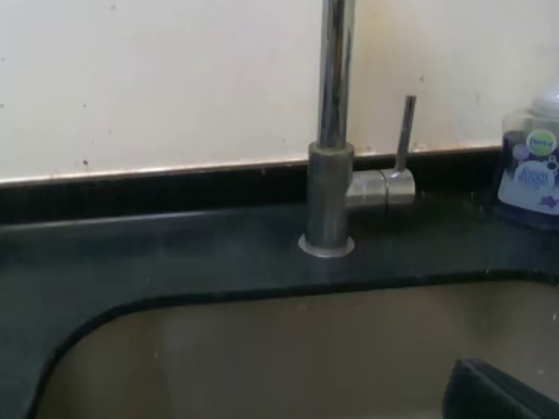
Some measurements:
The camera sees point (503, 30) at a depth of 51 cm.
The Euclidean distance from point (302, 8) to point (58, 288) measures 33 cm.
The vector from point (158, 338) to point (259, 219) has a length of 17 cm.
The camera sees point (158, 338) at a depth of 39 cm.
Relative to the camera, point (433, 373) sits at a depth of 47 cm.
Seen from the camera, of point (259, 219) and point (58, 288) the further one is point (259, 219).
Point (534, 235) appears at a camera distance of 49 cm.
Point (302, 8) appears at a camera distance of 45 cm.
